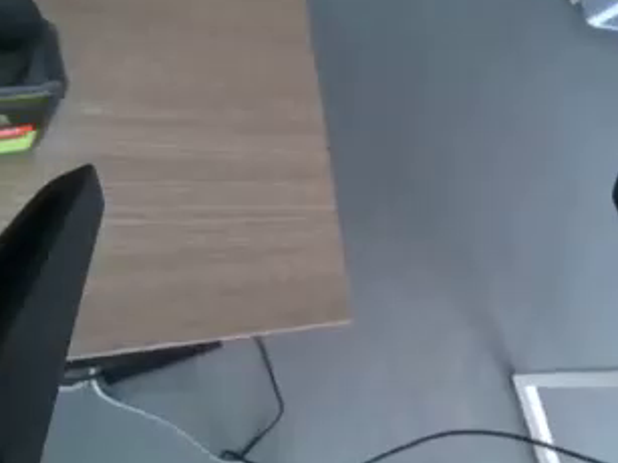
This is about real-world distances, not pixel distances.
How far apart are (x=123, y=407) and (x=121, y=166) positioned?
32.02 inches

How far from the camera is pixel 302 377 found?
1.35 m

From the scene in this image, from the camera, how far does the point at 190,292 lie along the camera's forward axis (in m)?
0.41

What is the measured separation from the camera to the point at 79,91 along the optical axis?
400 millimetres

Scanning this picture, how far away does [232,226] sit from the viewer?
43.9 cm

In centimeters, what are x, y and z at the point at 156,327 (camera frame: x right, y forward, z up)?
(-9.2, 39.8, -5.7)

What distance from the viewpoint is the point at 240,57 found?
18.44 inches

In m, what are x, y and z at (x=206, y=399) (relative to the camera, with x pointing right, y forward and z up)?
(-0.187, 1.214, -0.308)

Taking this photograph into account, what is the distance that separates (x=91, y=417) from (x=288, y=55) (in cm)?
81.4

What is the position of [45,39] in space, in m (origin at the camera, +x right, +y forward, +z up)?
(-0.116, 0.287, 0.085)

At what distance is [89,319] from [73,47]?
6.59 inches

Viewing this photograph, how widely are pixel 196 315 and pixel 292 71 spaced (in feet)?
0.65

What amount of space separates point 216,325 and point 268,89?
6.86 inches

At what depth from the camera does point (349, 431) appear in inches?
54.46

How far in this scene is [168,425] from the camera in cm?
116.0

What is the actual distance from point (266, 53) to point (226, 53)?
0.03 metres

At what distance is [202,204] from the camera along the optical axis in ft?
1.41

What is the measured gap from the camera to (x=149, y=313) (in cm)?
39.8
